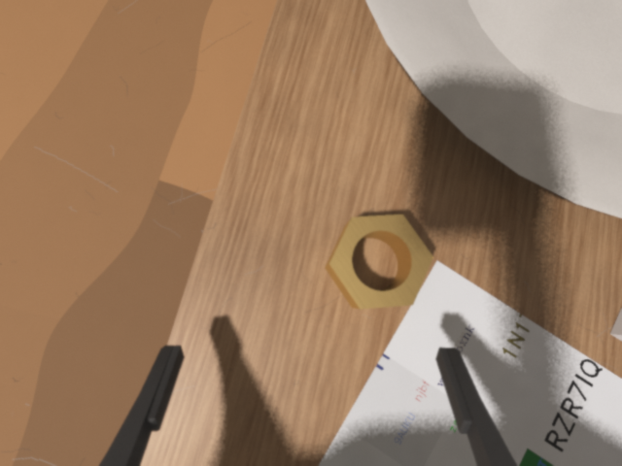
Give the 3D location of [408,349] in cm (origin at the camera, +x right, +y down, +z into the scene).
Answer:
(3.0, 3.5, 11.5)

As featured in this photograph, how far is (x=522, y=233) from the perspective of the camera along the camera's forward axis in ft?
0.406

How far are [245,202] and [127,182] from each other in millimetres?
38

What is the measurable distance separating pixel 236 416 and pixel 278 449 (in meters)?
0.015

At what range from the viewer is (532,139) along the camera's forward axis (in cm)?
11.2

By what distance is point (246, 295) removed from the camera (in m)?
0.115

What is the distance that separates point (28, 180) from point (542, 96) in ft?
0.553

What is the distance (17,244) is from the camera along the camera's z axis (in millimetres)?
115

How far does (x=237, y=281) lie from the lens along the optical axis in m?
0.115

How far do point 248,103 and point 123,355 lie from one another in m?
0.088

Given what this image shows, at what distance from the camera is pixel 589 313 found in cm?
12.0

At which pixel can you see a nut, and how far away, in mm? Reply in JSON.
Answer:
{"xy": [403, 250], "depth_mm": 111}

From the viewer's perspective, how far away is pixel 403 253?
11.2cm

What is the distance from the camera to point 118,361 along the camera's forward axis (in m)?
0.111

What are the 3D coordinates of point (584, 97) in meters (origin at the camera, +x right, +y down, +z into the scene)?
(0.094, -0.046, 0.129)
